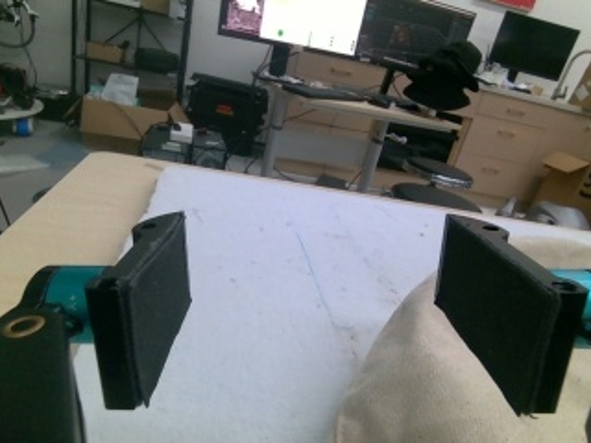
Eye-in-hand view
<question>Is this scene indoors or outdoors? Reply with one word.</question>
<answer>Indoors</answer>
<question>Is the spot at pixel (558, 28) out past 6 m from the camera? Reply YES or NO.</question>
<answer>NO</answer>
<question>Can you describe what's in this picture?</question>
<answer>Two black gripper fingers frame a table with a white covering and some beige fabric, with a desk, monitors, a stool, drawers and cardboard boxes in the room behind.</answer>
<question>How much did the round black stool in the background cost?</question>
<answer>The photo can't tell me what the stool cost.</answer>
